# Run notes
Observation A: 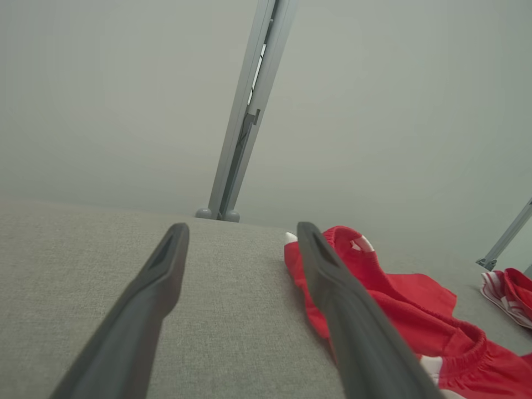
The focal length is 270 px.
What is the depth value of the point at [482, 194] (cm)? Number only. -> 90.0
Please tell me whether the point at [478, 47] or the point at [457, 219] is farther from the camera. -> point at [457, 219]
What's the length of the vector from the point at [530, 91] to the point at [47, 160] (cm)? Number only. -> 121.8
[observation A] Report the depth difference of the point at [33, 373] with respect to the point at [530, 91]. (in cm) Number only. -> -62.3
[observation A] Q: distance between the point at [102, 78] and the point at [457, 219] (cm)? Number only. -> 107.6
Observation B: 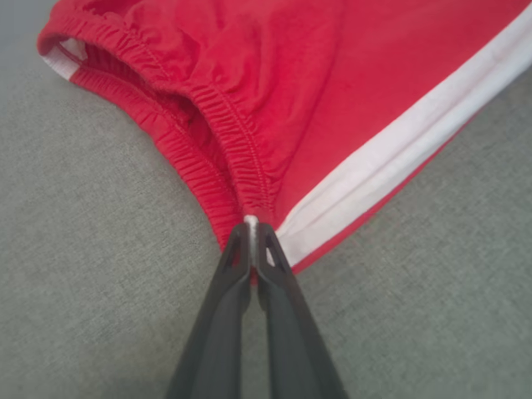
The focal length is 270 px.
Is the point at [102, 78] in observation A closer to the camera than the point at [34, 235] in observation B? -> No.
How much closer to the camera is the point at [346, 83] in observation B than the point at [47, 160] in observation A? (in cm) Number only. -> 38.7
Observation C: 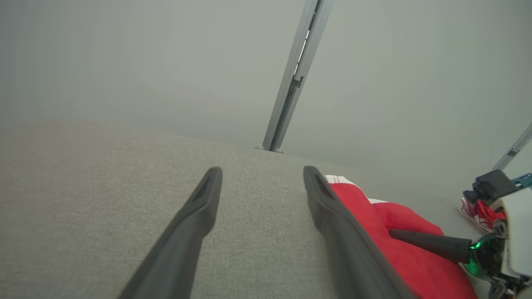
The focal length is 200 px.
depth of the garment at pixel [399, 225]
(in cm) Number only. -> 26.6
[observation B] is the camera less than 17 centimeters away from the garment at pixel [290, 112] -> Yes.
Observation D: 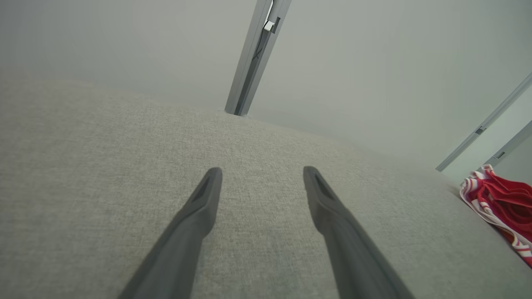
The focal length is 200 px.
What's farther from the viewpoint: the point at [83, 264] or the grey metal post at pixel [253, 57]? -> grey metal post at pixel [253, 57]
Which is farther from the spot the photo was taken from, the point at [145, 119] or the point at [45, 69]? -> point at [45, 69]
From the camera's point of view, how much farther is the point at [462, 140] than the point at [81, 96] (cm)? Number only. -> 70.3
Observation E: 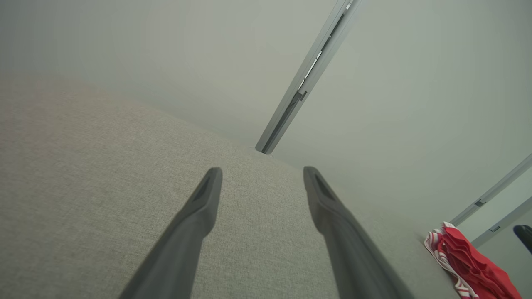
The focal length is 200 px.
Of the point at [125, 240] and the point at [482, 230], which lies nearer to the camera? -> point at [125, 240]
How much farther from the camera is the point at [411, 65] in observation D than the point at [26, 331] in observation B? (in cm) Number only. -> 50.7
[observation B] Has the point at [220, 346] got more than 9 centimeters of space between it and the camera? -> No.
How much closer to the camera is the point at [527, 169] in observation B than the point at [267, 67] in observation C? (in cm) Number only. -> 47.8
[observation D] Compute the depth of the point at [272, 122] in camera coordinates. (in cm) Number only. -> 65.5
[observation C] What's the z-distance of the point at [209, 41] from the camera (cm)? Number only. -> 55.9
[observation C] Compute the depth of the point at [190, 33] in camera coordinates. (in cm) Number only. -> 54.6
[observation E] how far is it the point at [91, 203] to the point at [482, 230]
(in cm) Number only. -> 137.3
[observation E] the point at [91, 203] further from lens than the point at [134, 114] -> No.
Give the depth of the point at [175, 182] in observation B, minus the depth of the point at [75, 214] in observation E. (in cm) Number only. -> -2.2
